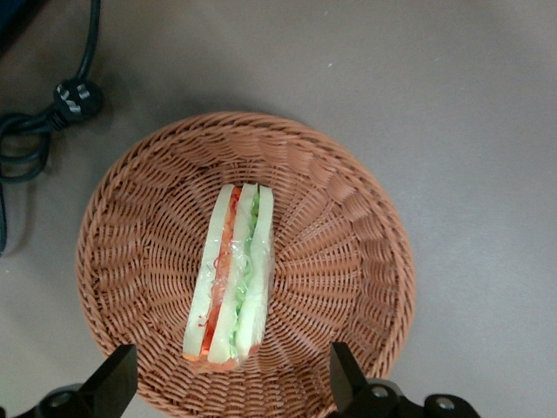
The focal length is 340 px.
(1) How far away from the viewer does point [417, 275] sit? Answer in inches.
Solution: The camera is 12.6 in from point [417, 275].
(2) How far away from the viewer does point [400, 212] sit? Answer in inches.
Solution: The camera is 12.3 in from point [400, 212].
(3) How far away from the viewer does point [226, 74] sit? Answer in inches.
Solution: The camera is 12.1 in from point [226, 74].
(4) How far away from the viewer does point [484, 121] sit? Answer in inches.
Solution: The camera is 11.5 in from point [484, 121].
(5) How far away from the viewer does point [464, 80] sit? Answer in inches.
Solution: The camera is 11.4 in from point [464, 80].
